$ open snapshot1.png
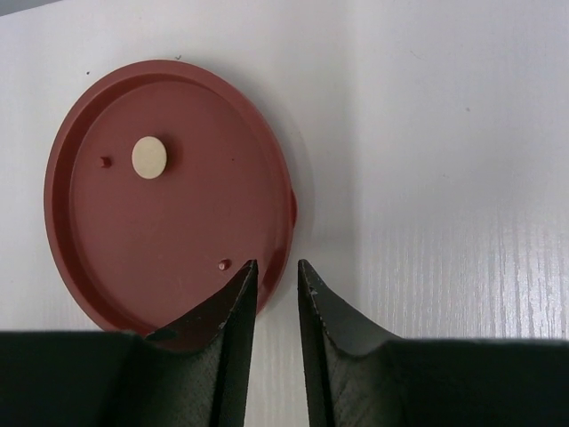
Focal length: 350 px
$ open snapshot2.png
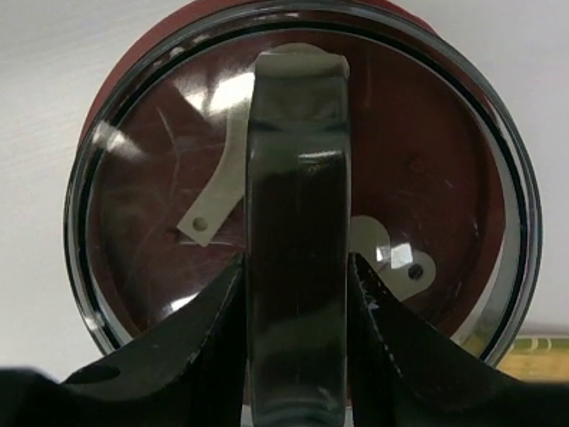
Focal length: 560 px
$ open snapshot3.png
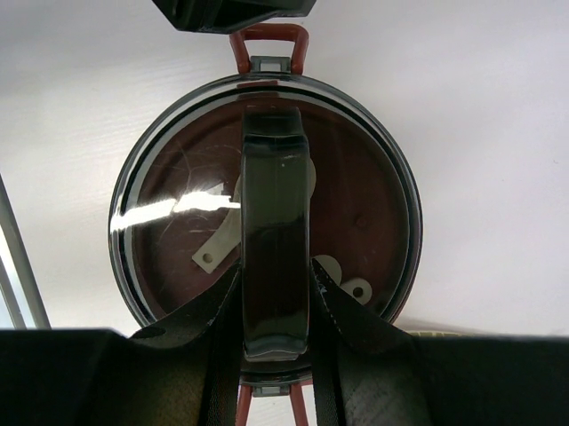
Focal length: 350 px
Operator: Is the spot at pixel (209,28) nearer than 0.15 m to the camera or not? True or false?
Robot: true
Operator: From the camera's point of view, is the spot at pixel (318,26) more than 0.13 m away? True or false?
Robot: true
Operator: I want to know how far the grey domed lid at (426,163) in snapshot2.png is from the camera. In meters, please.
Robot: 0.172 m
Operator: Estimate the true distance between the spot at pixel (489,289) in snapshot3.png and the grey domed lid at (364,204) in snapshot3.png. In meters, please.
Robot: 0.275 m
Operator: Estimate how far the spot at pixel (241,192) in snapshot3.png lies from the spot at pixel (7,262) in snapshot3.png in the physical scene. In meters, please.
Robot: 0.329 m
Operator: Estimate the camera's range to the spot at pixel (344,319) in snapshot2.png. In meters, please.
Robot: 0.132 m
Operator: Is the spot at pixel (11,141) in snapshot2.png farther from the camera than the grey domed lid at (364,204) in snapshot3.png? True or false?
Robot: true
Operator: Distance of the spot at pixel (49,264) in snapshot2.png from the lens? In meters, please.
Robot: 0.363 m
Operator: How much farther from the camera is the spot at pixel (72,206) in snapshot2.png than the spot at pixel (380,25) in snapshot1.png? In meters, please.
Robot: 0.023 m
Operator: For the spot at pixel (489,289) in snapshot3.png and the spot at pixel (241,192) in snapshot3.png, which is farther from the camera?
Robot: the spot at pixel (489,289) in snapshot3.png
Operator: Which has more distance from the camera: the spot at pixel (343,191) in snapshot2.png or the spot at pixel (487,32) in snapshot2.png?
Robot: the spot at pixel (487,32) in snapshot2.png
